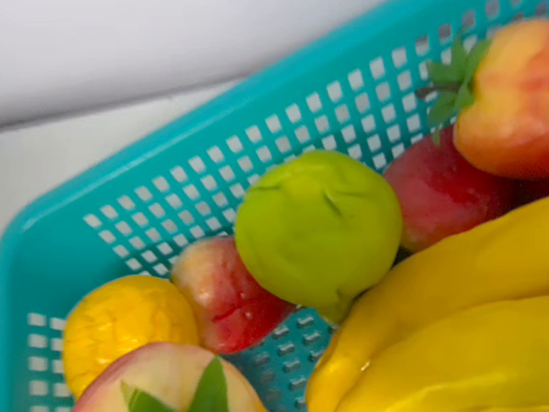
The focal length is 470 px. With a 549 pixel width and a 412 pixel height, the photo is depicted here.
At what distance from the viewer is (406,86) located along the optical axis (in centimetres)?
23.7

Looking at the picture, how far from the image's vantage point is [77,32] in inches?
13.75

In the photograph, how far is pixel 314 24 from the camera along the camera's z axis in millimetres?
342

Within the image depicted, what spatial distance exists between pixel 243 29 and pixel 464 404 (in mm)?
269

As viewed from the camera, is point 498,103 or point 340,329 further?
point 340,329

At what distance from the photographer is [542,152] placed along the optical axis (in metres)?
0.199

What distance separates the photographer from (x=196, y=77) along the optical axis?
15.35 inches

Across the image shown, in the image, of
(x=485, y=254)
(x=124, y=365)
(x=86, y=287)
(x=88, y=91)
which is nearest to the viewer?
(x=124, y=365)

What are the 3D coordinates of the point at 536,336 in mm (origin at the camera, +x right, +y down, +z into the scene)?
(79, 37, 164)

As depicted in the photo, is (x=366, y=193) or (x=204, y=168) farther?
(x=204, y=168)

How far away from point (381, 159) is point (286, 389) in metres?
0.127

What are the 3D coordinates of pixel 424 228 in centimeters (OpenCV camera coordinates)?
(6.6, 0.9, 23.1)

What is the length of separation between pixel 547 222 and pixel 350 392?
3.67 inches

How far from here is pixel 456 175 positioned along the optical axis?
23.5cm

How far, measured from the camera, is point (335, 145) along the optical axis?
250 mm

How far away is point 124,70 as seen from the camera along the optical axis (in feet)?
1.263

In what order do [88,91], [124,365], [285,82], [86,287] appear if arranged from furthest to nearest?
[88,91] → [86,287] → [285,82] → [124,365]

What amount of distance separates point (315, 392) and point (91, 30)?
0.292 m

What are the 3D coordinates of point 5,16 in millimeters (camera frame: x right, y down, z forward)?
(-213, -141, 337)

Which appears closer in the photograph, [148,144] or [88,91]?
[148,144]

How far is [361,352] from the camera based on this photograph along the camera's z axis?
21.2 centimetres

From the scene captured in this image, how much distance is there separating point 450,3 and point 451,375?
141mm

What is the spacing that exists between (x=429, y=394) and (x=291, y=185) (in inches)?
3.58
